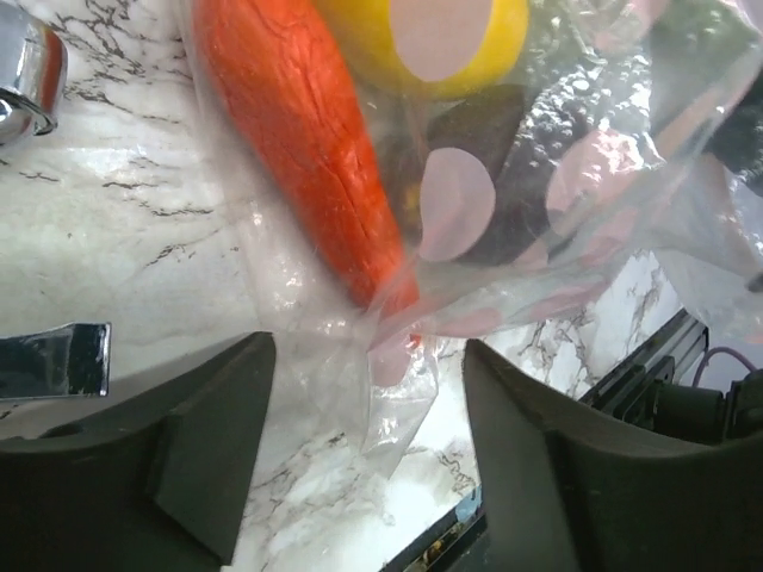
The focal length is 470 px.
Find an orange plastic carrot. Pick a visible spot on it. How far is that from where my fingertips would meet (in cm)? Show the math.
Where the fingertips would meet: at (364, 350), depth ≈ 14.9 cm
Orange plastic carrot: at (277, 68), depth ≈ 12.0 cm
Forward = object depth − fingertip depth = 12.0 − 14.9 = -2.9 cm
Right of the fingertips ≈ -2.2 cm
Down from the fingertips ≈ -7.7 cm
Total distance = √(forward² + right² + down²) = √((-2.9)² + (-2.2)² + (-7.7)²) = 8.5 cm
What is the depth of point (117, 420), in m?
0.08
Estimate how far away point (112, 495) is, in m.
0.06
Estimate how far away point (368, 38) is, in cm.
12.4
